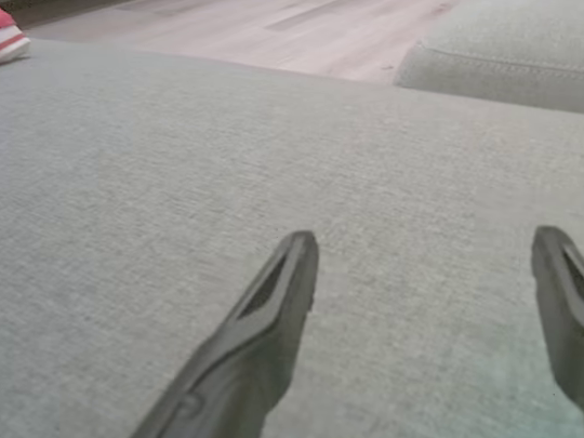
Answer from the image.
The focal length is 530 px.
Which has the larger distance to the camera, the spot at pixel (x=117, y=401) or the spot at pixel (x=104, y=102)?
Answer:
the spot at pixel (x=104, y=102)
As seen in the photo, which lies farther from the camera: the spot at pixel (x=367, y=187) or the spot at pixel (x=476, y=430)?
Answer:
the spot at pixel (x=367, y=187)
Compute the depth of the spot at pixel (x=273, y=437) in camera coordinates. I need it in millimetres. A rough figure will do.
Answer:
114 mm
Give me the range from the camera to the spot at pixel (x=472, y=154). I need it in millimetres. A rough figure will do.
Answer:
204 mm
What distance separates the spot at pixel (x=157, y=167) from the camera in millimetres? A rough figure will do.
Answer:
224 mm
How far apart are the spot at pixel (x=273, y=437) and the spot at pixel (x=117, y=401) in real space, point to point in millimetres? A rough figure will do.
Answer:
38 mm
